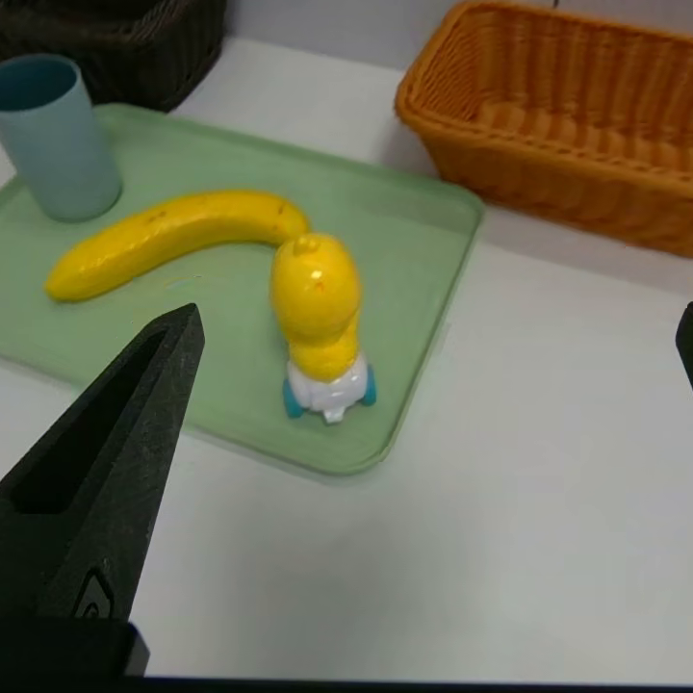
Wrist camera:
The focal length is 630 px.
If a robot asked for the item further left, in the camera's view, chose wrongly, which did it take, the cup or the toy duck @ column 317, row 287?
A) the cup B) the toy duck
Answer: B
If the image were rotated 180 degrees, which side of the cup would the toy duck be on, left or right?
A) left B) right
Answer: A
